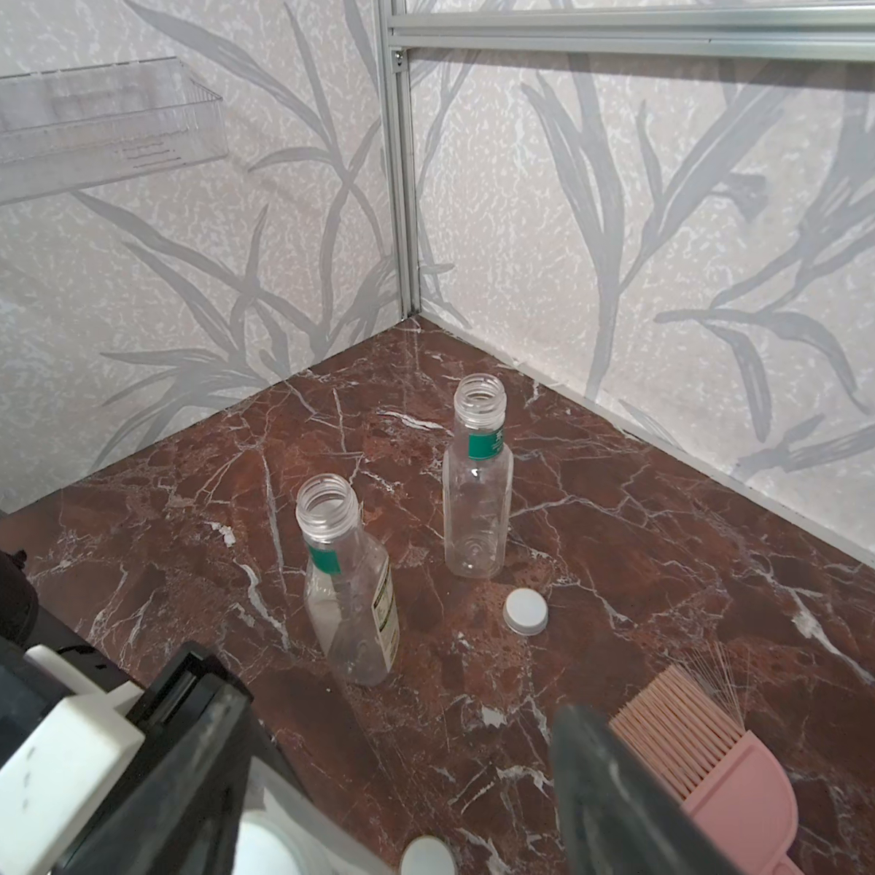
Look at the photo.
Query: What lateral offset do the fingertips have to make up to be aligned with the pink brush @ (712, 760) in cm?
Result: Should be 23.3 cm to the right.
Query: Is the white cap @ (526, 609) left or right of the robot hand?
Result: Right for the white cap @ (526, 609).
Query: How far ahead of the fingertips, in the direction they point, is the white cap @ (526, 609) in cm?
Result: Roughly 28.6 cm.
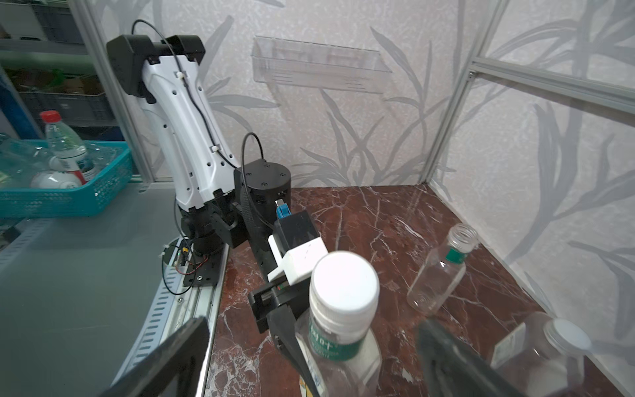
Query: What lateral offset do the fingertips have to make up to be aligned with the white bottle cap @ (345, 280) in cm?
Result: Should be 1.9 cm to the right.
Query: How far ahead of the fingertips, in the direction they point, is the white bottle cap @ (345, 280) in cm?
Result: Roughly 3.2 cm.
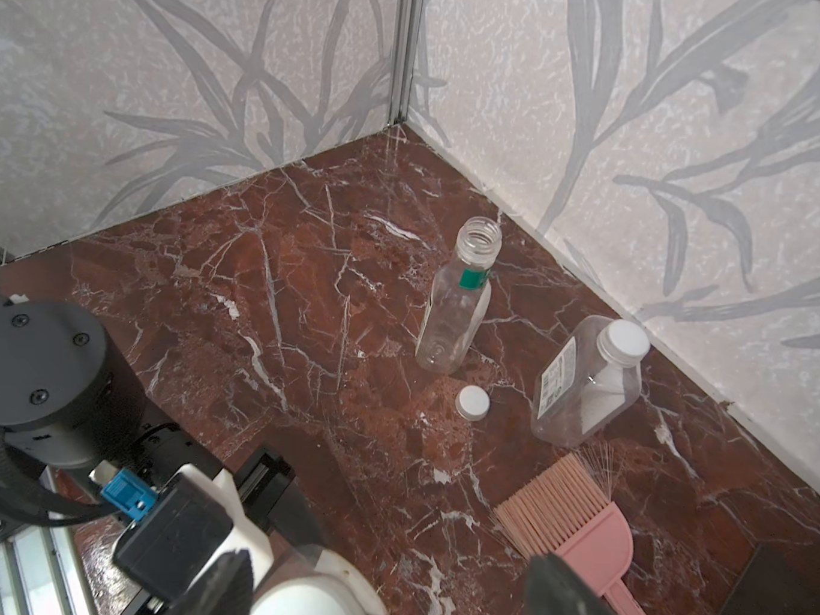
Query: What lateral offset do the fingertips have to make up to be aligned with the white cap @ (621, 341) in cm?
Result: Should be 21.5 cm to the right.
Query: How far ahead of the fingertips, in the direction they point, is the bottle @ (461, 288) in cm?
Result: Roughly 32.4 cm.
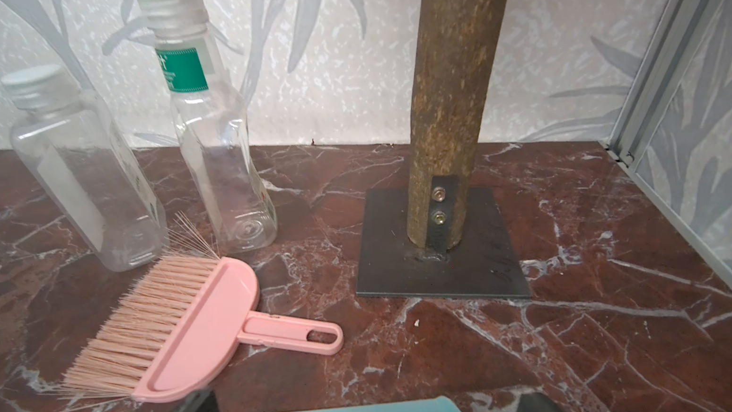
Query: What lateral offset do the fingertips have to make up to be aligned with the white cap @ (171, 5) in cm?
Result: Should be 12.9 cm to the left.
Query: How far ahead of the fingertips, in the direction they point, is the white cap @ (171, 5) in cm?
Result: Roughly 18.4 cm.
